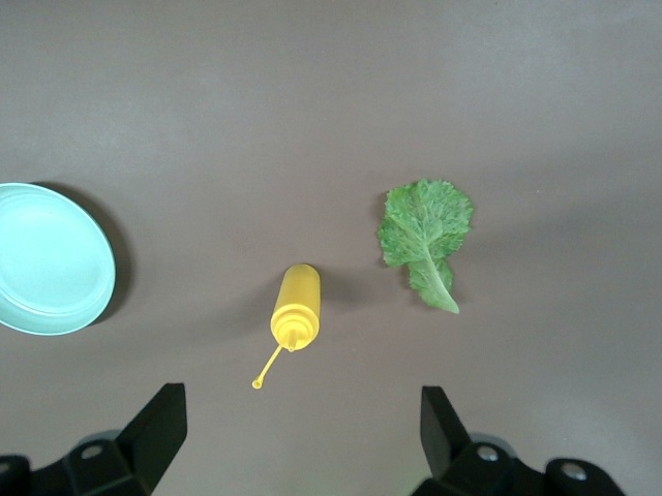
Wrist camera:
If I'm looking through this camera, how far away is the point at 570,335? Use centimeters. 55.2
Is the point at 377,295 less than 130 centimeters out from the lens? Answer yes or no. yes
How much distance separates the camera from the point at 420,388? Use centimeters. 57.6
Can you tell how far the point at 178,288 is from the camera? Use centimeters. 52.9
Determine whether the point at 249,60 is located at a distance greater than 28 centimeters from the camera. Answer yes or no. yes
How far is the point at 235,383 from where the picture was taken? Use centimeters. 57.2
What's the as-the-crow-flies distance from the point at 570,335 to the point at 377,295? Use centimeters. 27.9
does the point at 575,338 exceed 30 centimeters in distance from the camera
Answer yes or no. yes
